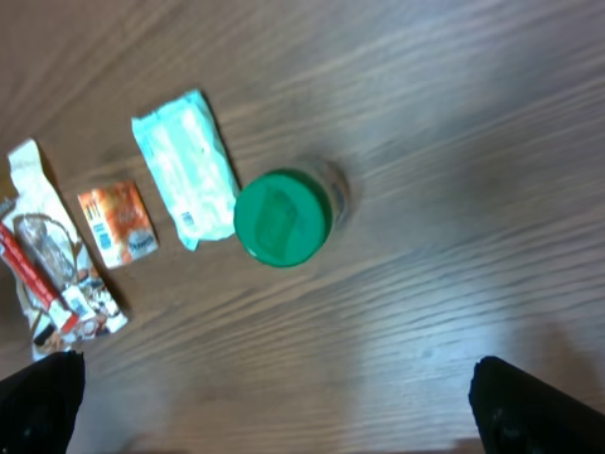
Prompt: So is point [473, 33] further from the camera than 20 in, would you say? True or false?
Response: false

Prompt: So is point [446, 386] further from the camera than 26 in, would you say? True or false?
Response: false

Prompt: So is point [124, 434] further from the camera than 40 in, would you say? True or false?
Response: false

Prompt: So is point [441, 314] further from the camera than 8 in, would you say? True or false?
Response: true

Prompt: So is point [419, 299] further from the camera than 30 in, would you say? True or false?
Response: false

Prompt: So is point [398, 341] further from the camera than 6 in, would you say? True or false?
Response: true

